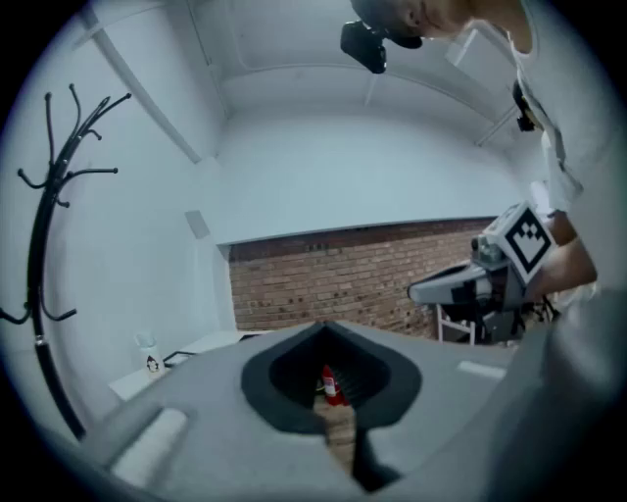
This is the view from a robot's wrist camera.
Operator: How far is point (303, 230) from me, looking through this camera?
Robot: 99.8 cm
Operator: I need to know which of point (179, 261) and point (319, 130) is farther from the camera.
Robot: Point (319, 130)
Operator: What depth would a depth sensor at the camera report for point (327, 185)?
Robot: 104.4 cm
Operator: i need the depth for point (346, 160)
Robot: 108.2 cm
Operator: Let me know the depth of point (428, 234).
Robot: 117.4 cm
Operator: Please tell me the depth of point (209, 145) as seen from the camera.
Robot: 91.7 cm
